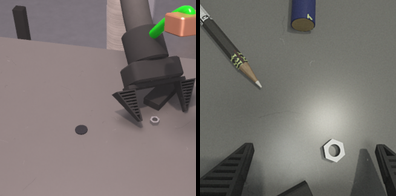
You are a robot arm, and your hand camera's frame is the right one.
Query: From the tips of the fingers, how far is it to the battery near column 303, row 7?
Result: 0.096 m.
Query: Determine whether the pencil near column 214, row 31 is positioned to the right of the gripper in the frame. True or false?
Result: False.
Query: Range to the pencil near column 214, row 31?
Result: 0.146 m.
